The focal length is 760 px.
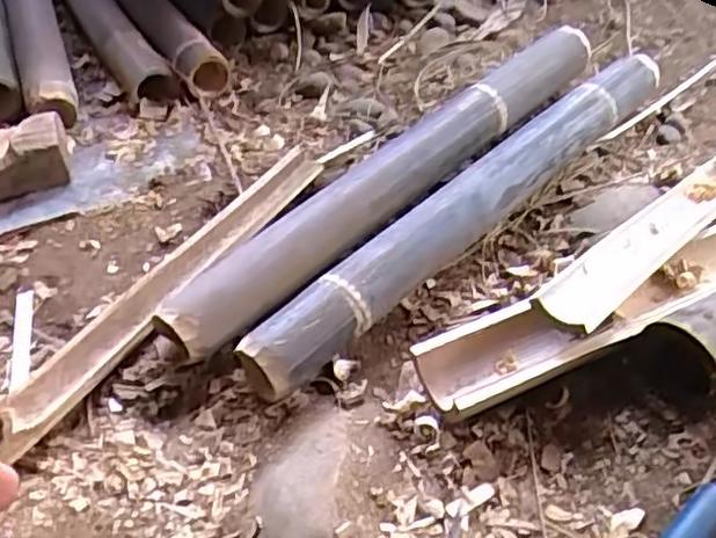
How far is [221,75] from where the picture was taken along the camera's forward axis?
943mm

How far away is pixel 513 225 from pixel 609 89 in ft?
0.664

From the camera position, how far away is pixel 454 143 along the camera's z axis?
774 millimetres

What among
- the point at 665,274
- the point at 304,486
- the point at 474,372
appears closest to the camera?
the point at 304,486

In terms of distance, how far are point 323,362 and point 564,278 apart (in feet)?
0.667

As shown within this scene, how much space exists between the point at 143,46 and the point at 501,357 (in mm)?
592

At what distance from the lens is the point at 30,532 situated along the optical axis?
0.540 meters

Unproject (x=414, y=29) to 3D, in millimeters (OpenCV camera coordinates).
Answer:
(76, -324, 1029)

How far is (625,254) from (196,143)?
490 millimetres

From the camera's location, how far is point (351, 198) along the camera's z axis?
2.292ft

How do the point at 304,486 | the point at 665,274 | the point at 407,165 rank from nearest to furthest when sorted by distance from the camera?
the point at 304,486, the point at 665,274, the point at 407,165

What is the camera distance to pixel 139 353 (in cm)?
64.3

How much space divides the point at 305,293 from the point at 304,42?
520mm

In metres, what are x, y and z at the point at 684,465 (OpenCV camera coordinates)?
(0.234, 0.141, 0.545)

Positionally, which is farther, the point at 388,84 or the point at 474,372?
the point at 388,84

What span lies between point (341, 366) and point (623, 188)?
1.162ft

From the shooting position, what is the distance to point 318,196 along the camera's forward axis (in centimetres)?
70.4

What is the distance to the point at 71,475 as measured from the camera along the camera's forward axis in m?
0.574

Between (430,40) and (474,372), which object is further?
(430,40)

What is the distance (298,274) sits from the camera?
0.646 m

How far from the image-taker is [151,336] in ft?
2.146

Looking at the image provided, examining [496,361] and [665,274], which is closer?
[496,361]

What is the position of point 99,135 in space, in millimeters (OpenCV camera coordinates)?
(-306, -158, 898)
